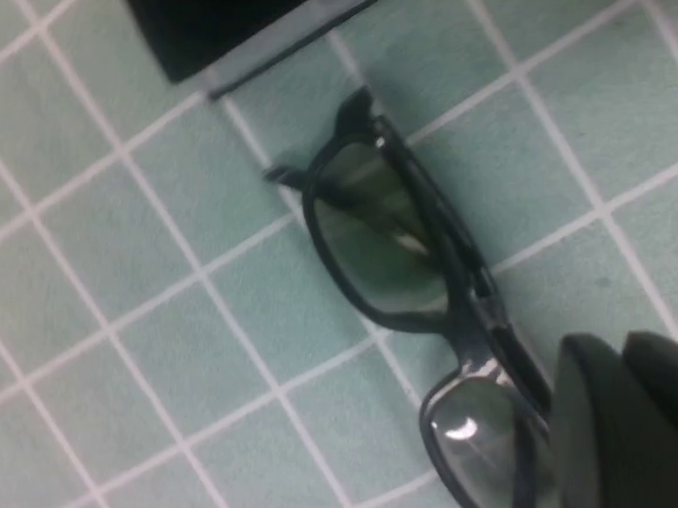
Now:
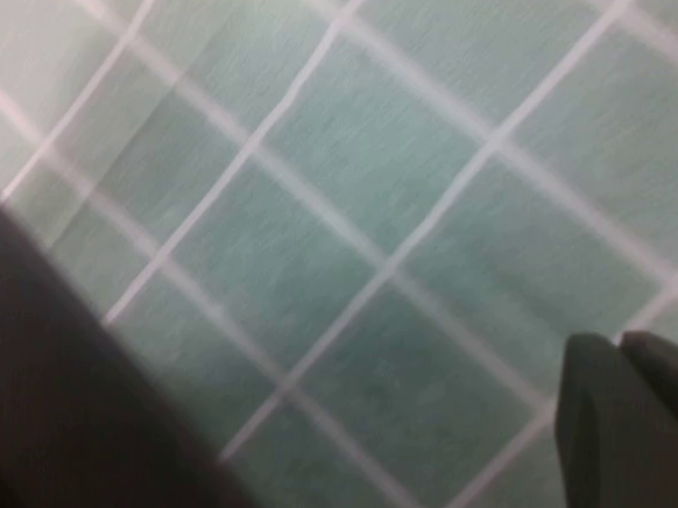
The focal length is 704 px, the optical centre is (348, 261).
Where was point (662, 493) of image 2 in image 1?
on the gripper
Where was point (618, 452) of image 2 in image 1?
on the gripper
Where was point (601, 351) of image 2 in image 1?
on the gripper
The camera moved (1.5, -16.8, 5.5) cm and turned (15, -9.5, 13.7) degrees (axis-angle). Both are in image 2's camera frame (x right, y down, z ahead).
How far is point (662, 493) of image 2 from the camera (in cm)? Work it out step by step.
Match in image 1: it moves with the camera, so can't triangulate
Depth by eye: about 6.8 cm
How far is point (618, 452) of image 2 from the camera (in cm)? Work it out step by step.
Match in image 1: it moves with the camera, so can't triangulate
Depth by eye: about 7.7 cm
